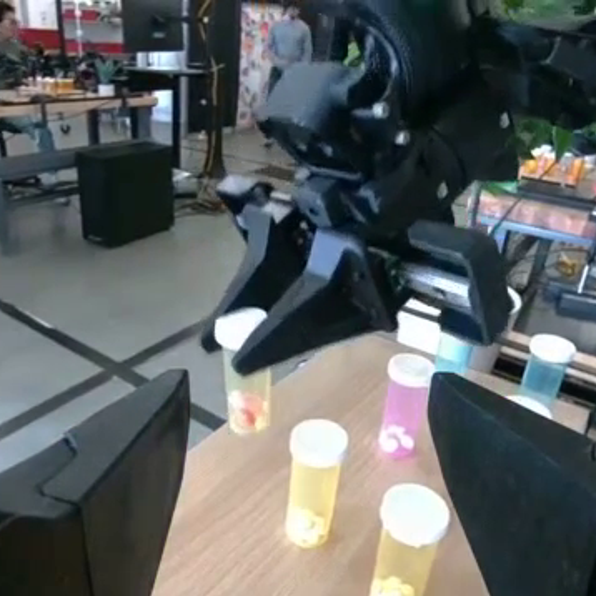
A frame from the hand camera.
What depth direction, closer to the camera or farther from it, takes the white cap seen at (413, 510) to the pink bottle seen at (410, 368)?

farther

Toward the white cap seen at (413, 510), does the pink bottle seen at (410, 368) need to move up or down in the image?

down

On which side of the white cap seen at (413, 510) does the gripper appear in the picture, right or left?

left

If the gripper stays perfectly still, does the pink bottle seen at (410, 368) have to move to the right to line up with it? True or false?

false

